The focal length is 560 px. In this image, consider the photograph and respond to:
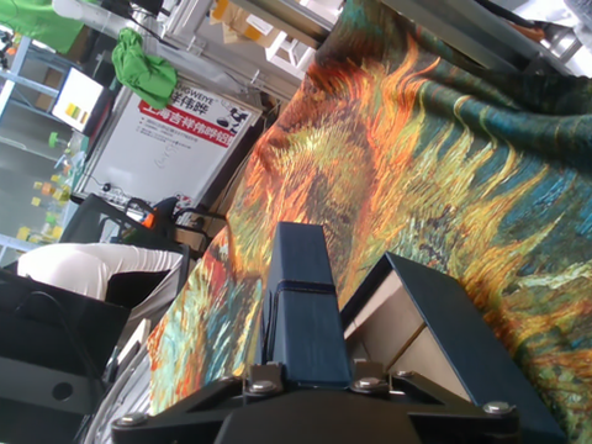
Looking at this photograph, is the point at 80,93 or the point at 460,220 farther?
the point at 80,93

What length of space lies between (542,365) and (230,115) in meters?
2.972

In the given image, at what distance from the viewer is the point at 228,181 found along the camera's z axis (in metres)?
3.500

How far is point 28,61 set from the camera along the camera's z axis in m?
4.015

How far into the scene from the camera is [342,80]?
672 mm

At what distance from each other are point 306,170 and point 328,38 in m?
0.163

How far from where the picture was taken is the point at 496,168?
43.1 centimetres

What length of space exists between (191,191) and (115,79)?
0.778 meters

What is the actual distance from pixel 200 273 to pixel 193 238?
9.148 feet

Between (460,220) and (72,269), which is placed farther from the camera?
(72,269)

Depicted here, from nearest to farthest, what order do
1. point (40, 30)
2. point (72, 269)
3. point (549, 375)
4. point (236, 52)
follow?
1. point (549, 375)
2. point (72, 269)
3. point (236, 52)
4. point (40, 30)

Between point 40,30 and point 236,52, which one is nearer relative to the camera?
point 236,52

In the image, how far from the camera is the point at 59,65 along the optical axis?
4.073m

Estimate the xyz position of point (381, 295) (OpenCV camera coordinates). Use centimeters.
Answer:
(6.2, 5.3, 40.3)

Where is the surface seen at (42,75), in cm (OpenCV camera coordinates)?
(-178.6, -103.3, 405.0)

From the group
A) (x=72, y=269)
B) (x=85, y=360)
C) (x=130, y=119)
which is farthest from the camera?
(x=130, y=119)

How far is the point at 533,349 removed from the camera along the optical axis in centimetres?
35.4

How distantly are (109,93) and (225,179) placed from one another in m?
0.820

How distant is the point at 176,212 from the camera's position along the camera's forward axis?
3.129 meters

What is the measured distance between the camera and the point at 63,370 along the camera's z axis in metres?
1.256

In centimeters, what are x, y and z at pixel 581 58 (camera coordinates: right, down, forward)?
(20.7, -11.9, 39.5)

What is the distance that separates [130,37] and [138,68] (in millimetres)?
143

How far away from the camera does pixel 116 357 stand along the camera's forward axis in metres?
1.406
